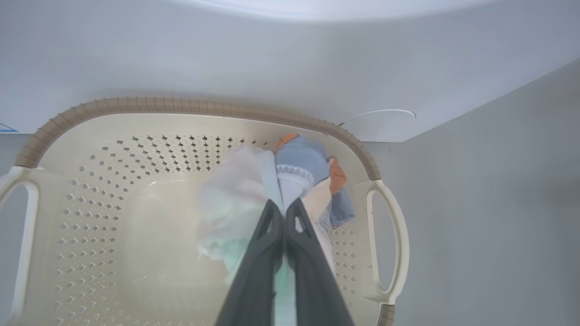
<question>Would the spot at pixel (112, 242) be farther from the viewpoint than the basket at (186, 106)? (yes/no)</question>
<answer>Yes.</answer>
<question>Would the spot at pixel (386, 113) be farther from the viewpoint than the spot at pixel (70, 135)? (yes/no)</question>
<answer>Yes.</answer>
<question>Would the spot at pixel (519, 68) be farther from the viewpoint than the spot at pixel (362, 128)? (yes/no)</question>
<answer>No.</answer>
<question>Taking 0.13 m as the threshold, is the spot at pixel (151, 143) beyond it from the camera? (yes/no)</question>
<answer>Yes.</answer>
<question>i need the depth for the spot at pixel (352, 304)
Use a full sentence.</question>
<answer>In this image, the depth of the spot at pixel (352, 304) is roughly 0.228 m.</answer>
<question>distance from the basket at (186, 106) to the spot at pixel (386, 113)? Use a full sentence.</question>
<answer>The 3D distance between the basket at (186, 106) and the spot at pixel (386, 113) comes to 0.241 m.</answer>
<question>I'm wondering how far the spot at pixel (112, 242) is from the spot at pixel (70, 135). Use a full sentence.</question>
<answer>The vector from the spot at pixel (70, 135) to the spot at pixel (112, 242) has a length of 0.142 m.</answer>
